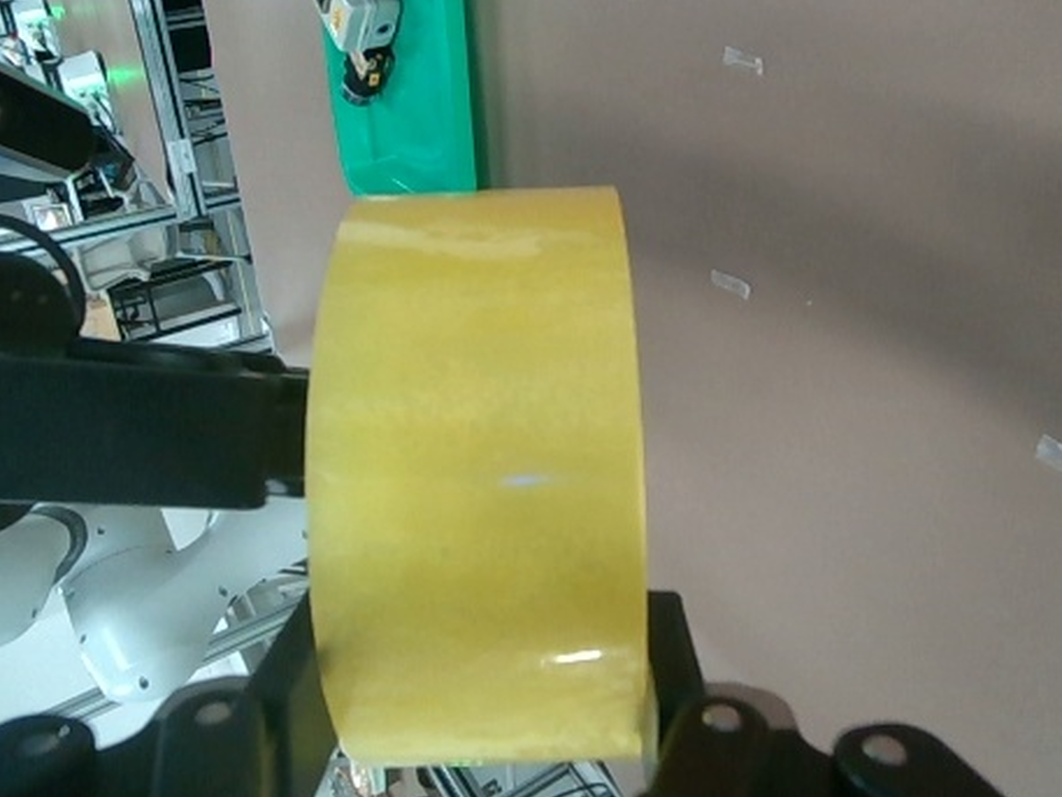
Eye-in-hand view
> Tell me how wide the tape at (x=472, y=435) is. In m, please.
0.049
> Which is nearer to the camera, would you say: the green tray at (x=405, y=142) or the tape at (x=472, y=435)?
tape
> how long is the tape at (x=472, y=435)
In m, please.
0.095
